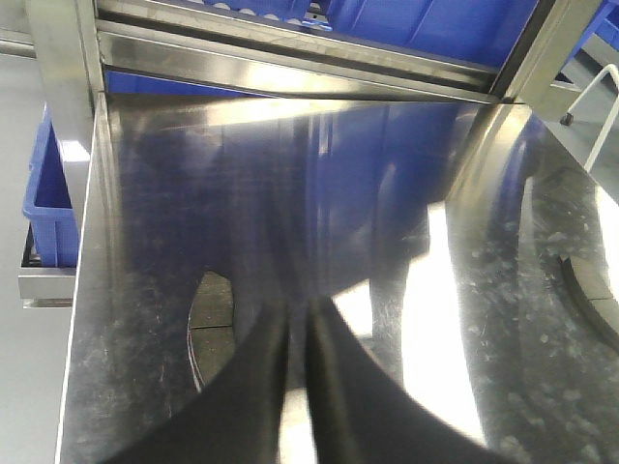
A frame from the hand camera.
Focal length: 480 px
Let me check the distance from the point at [403, 352] to the point at [254, 235]. Measure in cm. Number only.
16.8

camera to the point at [592, 332] distance pls
Measure in cm. Number only.
44.6

The point at [476, 257] or the point at [343, 359]: which one is farther away from the camera?
point at [476, 257]

Judging from the image, how far is the point at [450, 310] from the point at [343, 359] in cm? Number only.
37.3

Looking at this photo, is the point at [224, 435] farther from the camera than the point at [254, 235]?
No

Give me the range from the camera to the point at [450, 310]. Measure in cm. Number only.
43.1

